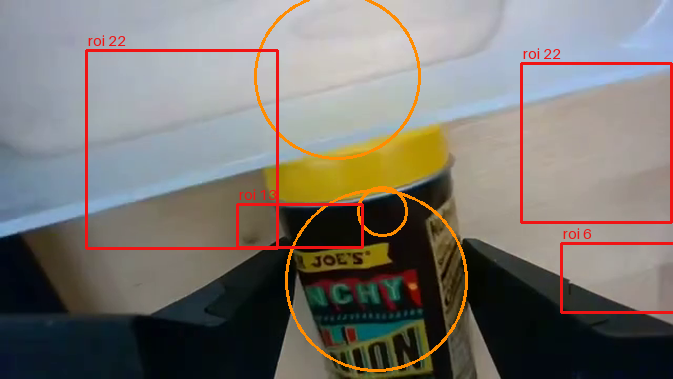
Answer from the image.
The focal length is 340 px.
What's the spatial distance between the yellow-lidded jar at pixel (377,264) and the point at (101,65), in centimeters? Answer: approx 10.2 centimeters
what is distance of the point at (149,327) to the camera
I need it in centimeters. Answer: It's 3.9 centimeters away.
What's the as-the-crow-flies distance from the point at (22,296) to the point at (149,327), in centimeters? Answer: Somewhere around 11.7 centimeters.
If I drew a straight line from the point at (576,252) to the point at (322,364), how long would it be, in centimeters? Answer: roughly 12.6 centimeters
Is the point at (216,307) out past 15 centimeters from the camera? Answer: no
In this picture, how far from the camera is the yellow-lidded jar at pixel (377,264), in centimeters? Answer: The depth is 7.9 centimeters.
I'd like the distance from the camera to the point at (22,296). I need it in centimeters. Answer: Roughly 11.5 centimeters from the viewpoint.
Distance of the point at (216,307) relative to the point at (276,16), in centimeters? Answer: ~8.7 centimeters
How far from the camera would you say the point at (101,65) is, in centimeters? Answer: 10.3 centimeters or so.
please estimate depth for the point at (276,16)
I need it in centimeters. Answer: The depth is 10.5 centimeters.
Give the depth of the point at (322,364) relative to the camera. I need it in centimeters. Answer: Estimated at 15.7 centimeters.
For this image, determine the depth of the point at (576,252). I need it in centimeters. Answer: Depth: 15.2 centimeters.
